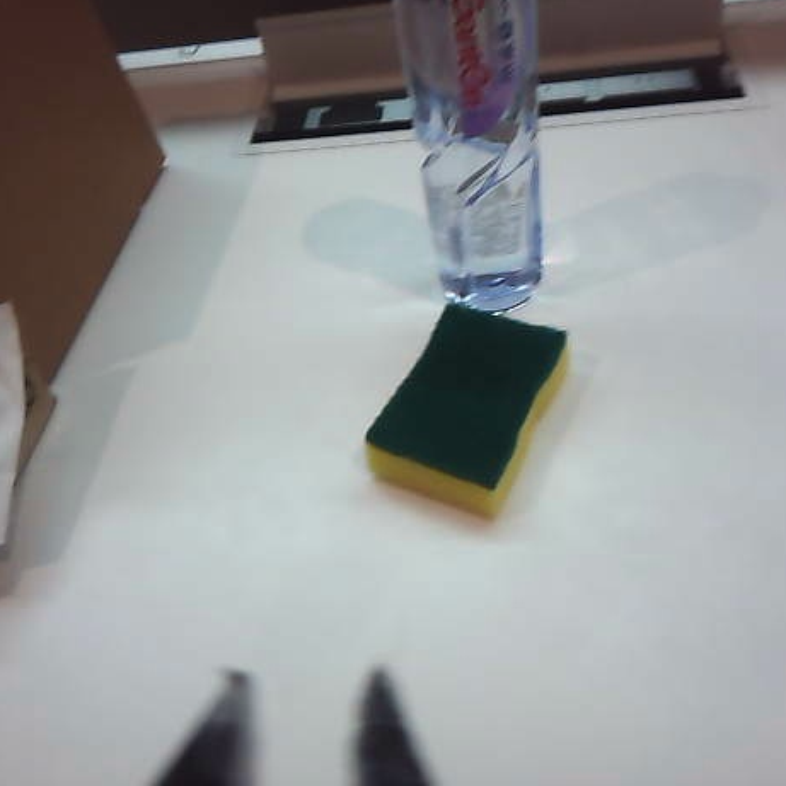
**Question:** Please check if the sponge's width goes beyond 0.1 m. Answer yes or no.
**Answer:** No.

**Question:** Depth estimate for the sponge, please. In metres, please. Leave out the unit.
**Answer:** 0.387

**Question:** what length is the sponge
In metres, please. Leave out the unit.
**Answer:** 0.106

